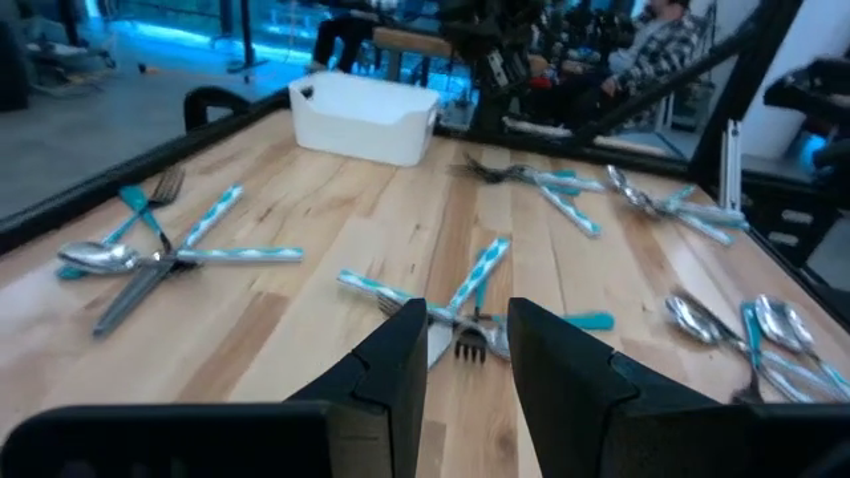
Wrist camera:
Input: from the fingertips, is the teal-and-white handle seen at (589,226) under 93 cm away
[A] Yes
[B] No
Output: [A] Yes
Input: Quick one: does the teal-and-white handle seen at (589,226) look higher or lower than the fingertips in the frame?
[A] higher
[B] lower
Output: [A] higher
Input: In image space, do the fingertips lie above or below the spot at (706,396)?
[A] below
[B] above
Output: [B] above
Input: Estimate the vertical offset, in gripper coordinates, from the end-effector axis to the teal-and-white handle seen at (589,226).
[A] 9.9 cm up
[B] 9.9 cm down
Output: [B] 9.9 cm down
